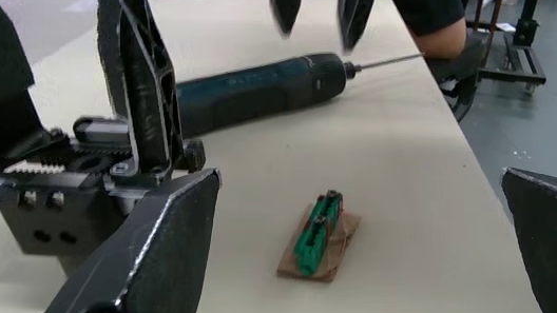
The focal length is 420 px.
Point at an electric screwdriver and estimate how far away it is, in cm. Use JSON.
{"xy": [225, 99], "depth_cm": 29.7}
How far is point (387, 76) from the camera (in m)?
0.400
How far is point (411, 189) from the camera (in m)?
0.252
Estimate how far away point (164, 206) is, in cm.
7.3
